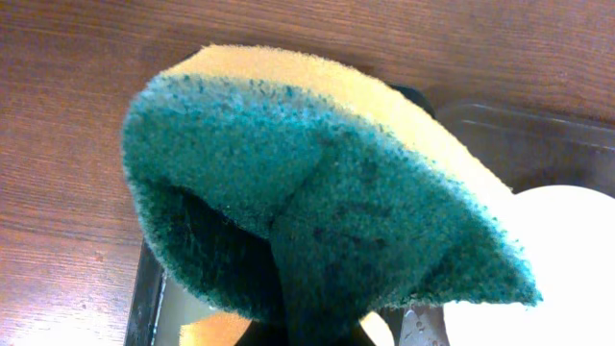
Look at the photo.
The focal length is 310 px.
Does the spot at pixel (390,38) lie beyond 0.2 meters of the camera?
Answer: Yes.
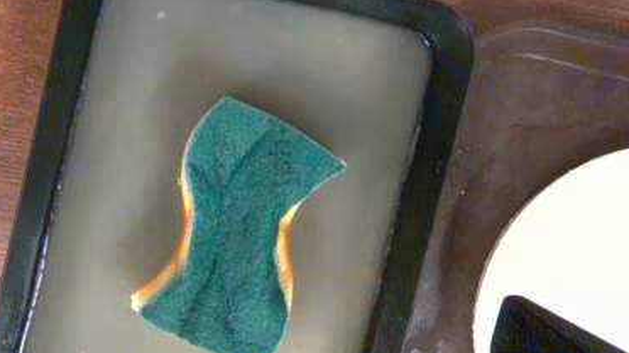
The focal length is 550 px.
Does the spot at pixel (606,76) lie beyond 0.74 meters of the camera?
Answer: No.
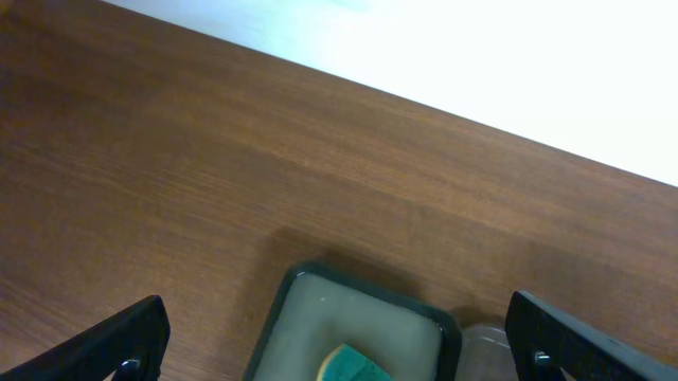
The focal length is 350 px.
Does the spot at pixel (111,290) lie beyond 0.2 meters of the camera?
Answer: Yes.
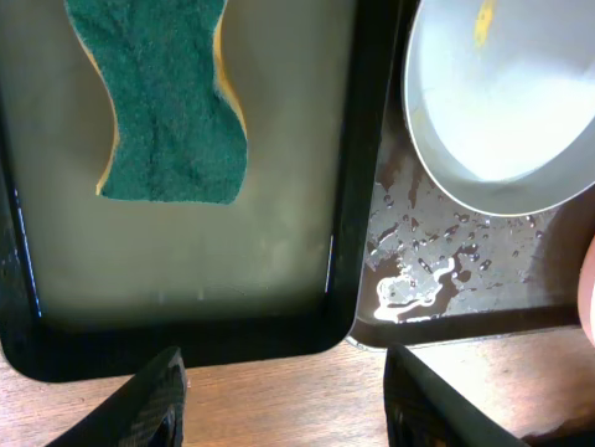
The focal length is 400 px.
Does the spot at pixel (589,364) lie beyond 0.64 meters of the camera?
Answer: No.
